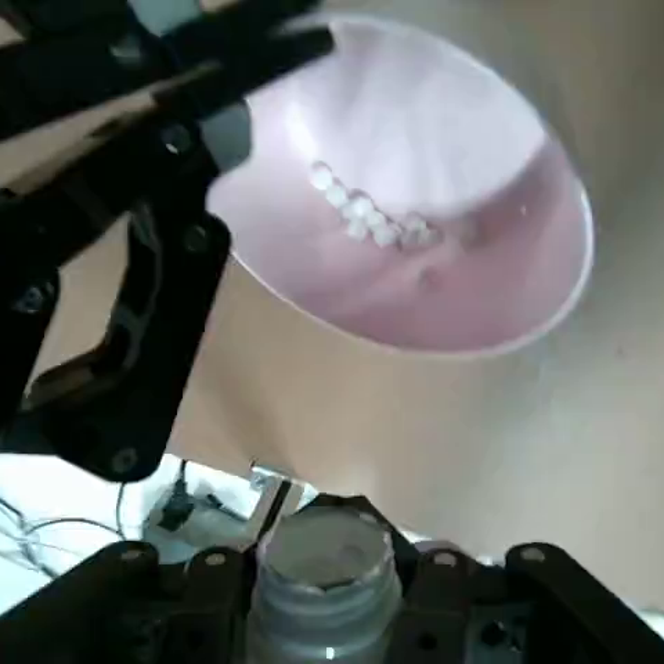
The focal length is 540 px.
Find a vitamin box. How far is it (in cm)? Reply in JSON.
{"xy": [327, 548], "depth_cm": 10.8}
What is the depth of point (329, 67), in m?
0.186
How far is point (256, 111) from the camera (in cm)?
18.9
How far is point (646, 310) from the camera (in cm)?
37.5
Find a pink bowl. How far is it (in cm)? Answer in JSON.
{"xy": [412, 208], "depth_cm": 21.3}
